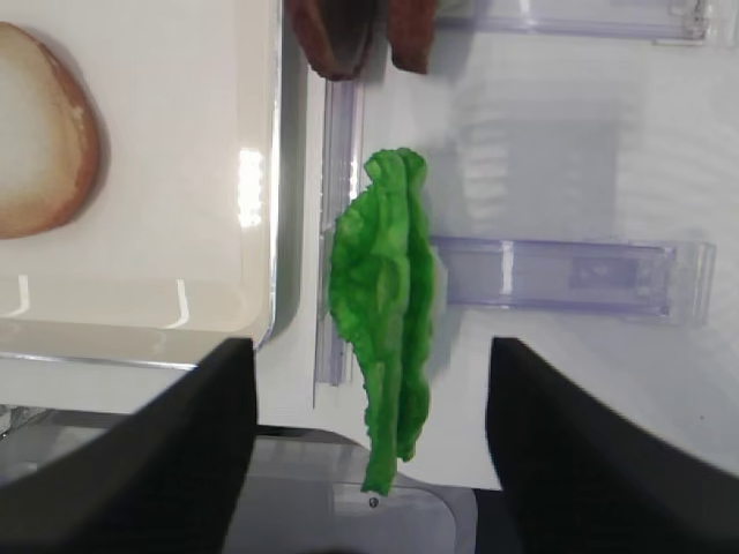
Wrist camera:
**Question:** For the spot at (x=165, y=346) and the spot at (x=316, y=35), whose distance to the camera is larger?
(a) the spot at (x=165, y=346) (b) the spot at (x=316, y=35)
**Answer:** a

**Question:** So is the spot at (x=694, y=300) further from the camera than 50 cm, would you say?
(a) Yes (b) No
**Answer:** b

**Question:** what depth is the spot at (x=256, y=122) at
(a) 26.5 cm (b) 15.1 cm
**Answer:** a

**Question:** Estimate how far from the lens the spot at (x=367, y=119) is.
(a) 26.4 cm (b) 49.0 cm
**Answer:** a

**Question:** camera to the spot at (x=16, y=100) distance pls
(a) 6.6 cm (b) 24.9 cm (c) 10.3 cm (d) 16.0 cm
**Answer:** b

